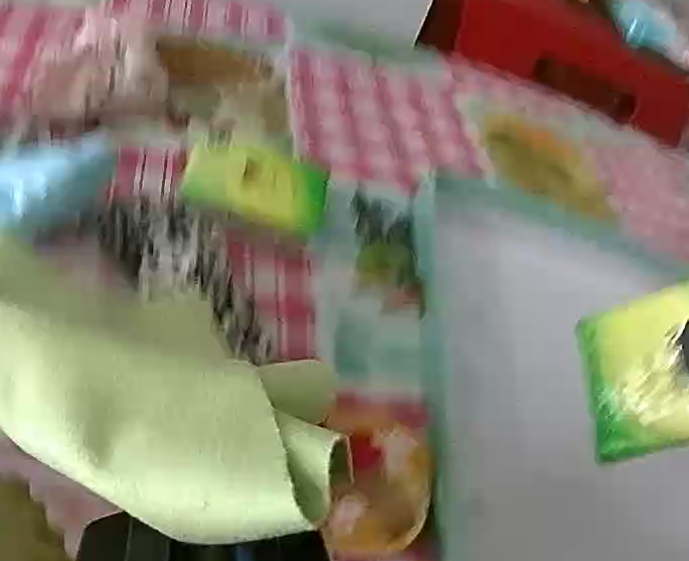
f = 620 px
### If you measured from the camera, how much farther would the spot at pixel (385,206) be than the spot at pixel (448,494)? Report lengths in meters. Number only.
0.122

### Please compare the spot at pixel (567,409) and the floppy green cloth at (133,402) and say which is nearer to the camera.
floppy green cloth at (133,402)

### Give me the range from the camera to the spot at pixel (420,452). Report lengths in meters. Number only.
0.215

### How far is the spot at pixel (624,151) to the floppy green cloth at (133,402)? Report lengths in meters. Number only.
0.498

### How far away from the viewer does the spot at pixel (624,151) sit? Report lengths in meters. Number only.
0.487

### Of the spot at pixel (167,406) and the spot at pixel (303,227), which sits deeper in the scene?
spot at pixel (303,227)

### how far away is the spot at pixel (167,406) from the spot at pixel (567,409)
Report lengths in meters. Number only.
0.230

